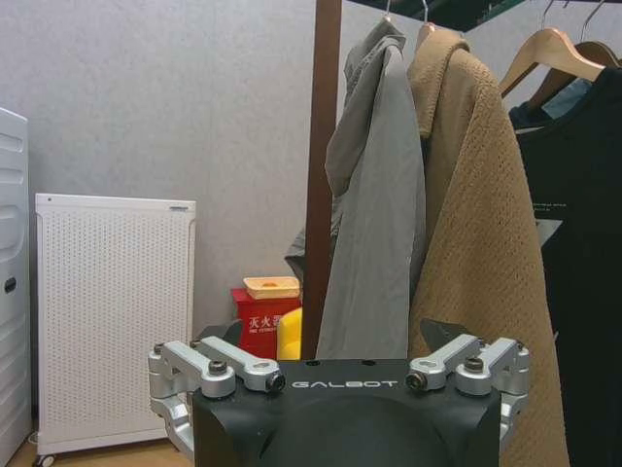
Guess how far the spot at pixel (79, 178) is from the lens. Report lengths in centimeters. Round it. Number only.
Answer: 175
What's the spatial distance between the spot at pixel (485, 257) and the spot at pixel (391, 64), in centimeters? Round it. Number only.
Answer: 19
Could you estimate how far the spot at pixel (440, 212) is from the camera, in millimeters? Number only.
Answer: 343
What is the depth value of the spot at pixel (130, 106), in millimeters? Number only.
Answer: 1787
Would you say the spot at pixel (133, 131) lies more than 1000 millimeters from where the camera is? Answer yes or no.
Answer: yes
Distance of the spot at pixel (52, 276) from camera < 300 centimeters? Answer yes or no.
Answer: yes
